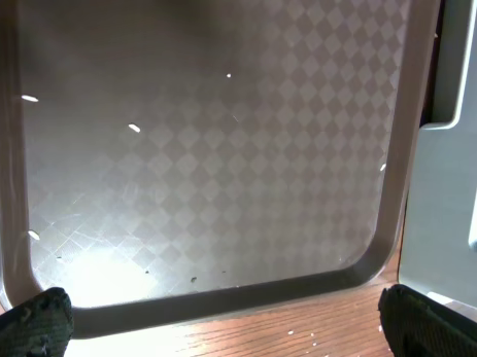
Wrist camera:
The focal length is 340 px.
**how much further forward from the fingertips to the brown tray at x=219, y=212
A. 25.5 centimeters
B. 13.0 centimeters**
B

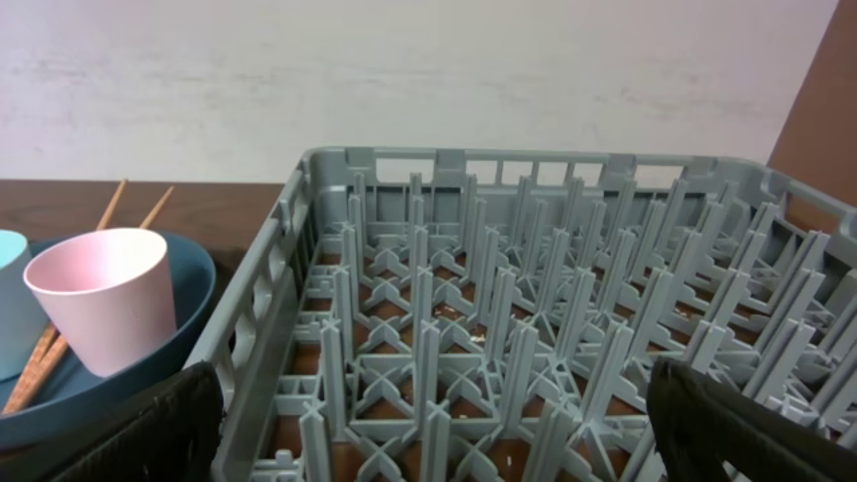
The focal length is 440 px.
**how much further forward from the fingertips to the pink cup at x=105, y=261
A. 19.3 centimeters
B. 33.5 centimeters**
A

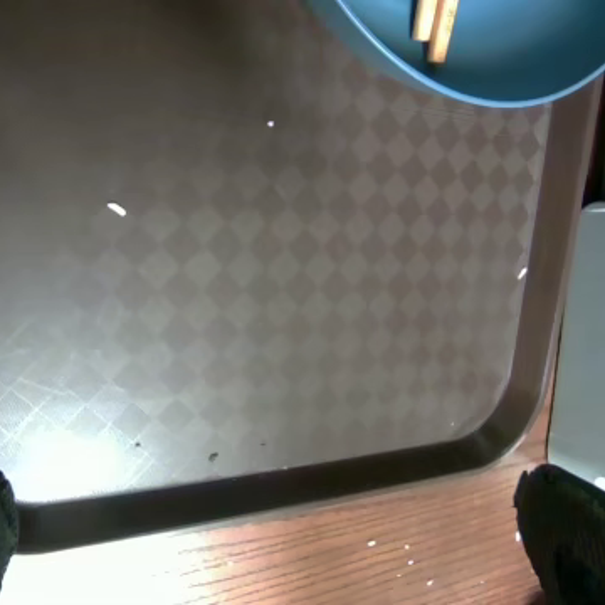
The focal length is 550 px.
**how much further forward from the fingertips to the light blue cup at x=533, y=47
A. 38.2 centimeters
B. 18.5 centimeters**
B

